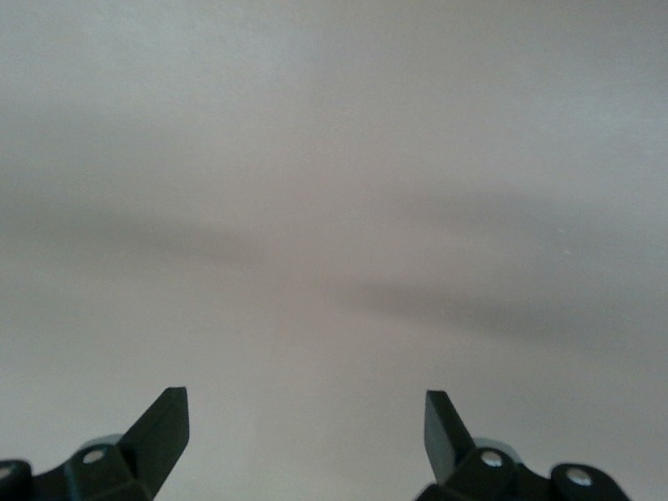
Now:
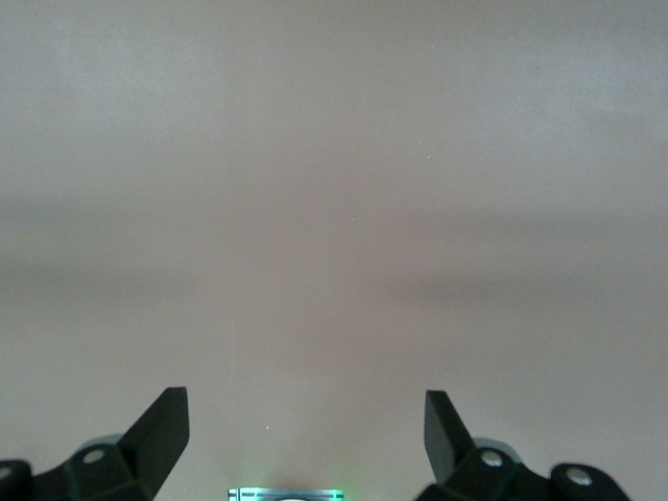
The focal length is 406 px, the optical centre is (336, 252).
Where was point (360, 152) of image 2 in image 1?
[477, 234]
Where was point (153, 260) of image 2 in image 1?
[170, 321]
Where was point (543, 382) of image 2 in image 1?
out of view
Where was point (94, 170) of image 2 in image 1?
[108, 196]
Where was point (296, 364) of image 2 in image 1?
[330, 472]
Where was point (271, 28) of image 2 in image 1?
[390, 42]
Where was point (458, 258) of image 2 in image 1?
[573, 387]
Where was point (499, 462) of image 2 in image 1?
on the gripper
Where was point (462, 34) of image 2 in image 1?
out of view
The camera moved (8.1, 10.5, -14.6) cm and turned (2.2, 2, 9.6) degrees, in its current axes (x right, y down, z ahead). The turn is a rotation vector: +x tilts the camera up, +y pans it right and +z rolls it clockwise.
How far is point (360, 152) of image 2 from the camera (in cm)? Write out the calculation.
Match in image 1: (477, 234)
Lens distortion: small
Corrected for the turn = (477, 234) rotated by (-2.2, -2, -9.6) degrees = (458, 228)
Shift in x = 458 - 360 = 98 px
Pixels from centre = 458 - 336 = 122 px
Depth = (focal length × move right - pixels from centre × move ahead) / shift = (406 × 8.1 - 122 × (-14.6)) / 98 = (3288.6 - (-1781.2)) / 98 = 5069.8 / 98 = 51.7 cm
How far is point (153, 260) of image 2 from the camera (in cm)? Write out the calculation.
Match in image 1: (170, 321)
Lens distortion: small
Corrected for the turn = (170, 321) rotated by (-2.2, -2, -9.6) degrees = (167, 367)
Shift in y = 367 - 260 = 107 px
Pixels from centre = 367 - 252 = 115 px
Depth = (focal length × move down - pixels from centre × move ahead) / shift = (406 × 10.5 - 115 × (-14.6)) / 107 = (4263 - (-1679)) / 107 = 5942 / 107 = 55.5 cm
